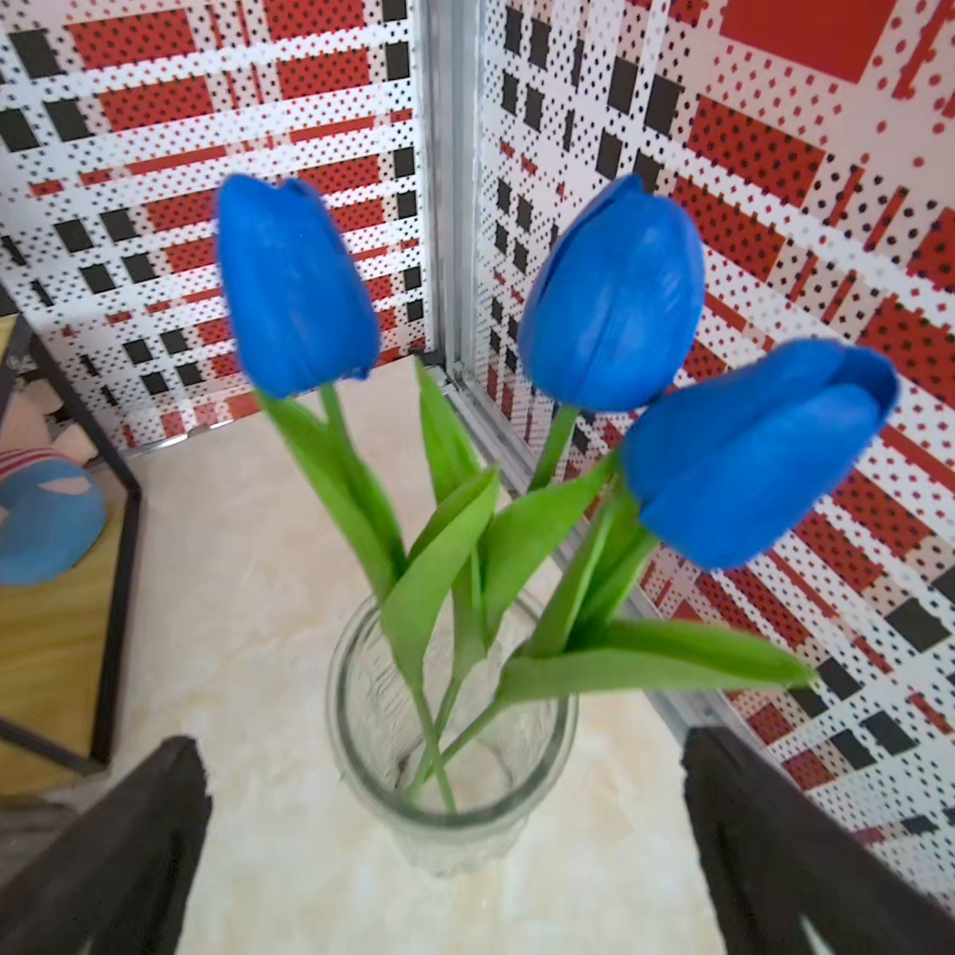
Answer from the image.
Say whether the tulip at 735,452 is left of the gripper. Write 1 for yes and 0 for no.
0
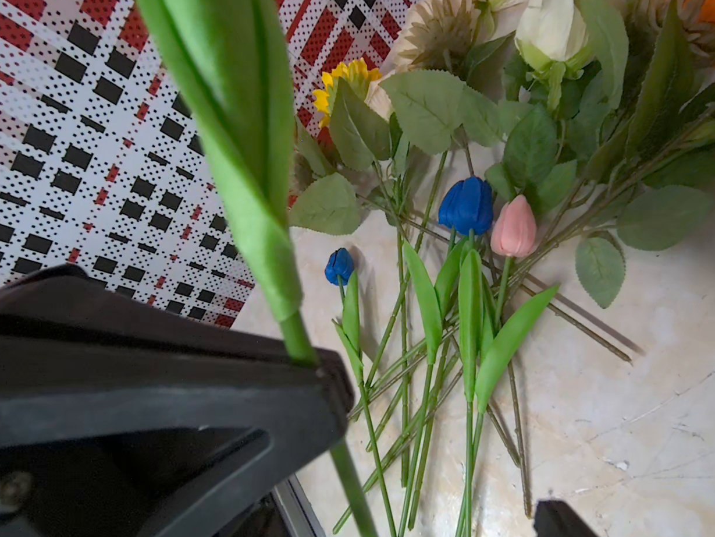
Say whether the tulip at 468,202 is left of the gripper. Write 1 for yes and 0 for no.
0
